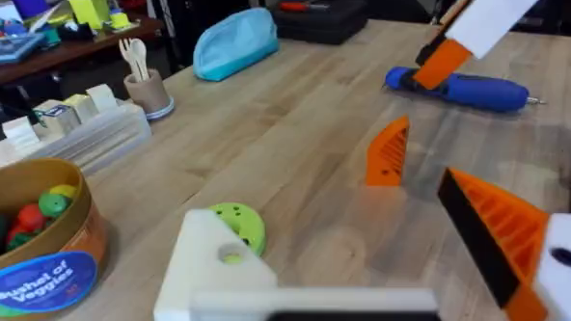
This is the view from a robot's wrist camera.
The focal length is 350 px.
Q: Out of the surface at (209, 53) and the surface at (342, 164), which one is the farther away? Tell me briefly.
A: The surface at (209, 53), by depth.
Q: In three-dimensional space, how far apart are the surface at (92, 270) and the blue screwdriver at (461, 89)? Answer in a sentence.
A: The distance is about 53.8 cm.
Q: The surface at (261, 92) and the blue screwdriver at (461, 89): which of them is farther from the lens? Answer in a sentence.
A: The surface at (261, 92) is the more distant one.
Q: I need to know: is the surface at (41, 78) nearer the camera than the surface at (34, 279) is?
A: no
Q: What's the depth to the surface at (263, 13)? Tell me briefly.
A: Roughly 76.0 cm.
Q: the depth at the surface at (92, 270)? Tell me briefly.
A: 32.6 cm or so.
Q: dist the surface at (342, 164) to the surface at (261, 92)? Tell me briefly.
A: roughly 26.0 cm
